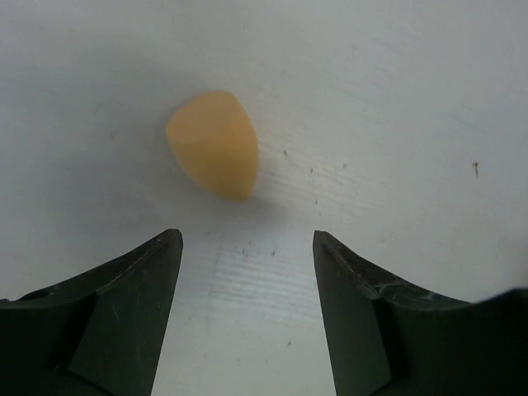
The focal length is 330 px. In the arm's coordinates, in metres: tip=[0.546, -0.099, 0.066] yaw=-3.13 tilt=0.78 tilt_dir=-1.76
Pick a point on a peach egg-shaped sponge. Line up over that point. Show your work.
Peach egg-shaped sponge: pixel (214, 144)
Going straight down, the gripper lands at: (235, 221)
Gap right in the picture: about -0.014 m
Gap up in the picture: about 0.042 m
Picture right, in the arm's axes = (cos(yaw), sin(yaw)) = (cos(-3.13), sin(-3.13)) = (-1.000, -0.012)
Picture up, in the arm's axes = (-sin(yaw), cos(yaw)) = (0.012, -1.000)
Move = gap right * picture right + gap up * picture up = -0.014 * (-1.000, -0.012) + 0.042 * (0.012, -1.000) = (0.015, -0.042) m
New position = tip + move = (0.546, -0.099) + (0.015, -0.042) = (0.561, -0.141) m
Distance to move = sqrt(0.015^2 + (-0.042)^2) = 0.045 m
Already lined up (within 0.02 m)? 0.045 >= 0.02, so no
